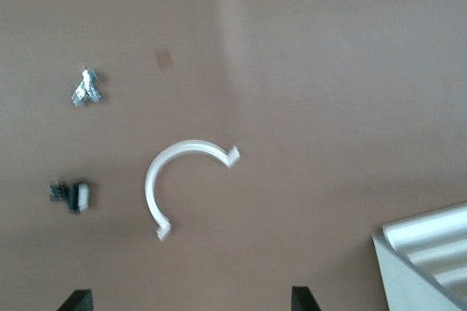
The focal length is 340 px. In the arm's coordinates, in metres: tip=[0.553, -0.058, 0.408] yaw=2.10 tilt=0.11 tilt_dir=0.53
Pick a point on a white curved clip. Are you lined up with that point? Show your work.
White curved clip: pixel (190, 146)
Where the gripper would land: (209, 156)
Error right in the picture ≈ -0.030 m
Error up in the picture ≈ 0.020 m
Picture right, in the arm's axes = (cos(yaw), sin(yaw)) = (cos(2.10), sin(2.10)) = (-0.505, 0.863)
Picture up, in the arm's axes = (-sin(yaw), cos(yaw)) = (-0.863, -0.505)
Move = error right × picture right + error up × picture up = -0.030 × (-0.505, 0.863) + 0.020 × (-0.863, -0.505) = (-0.002, -0.036) m
New position = tip + move = (0.553, -0.058) + (-0.002, -0.036) = (0.551, -0.094) m
Distance to move = √((-0.002)² + (-0.036)²) = 0.036 m
Lined up (within 0.02 m)? 0.036 ≥ 0.02, so no
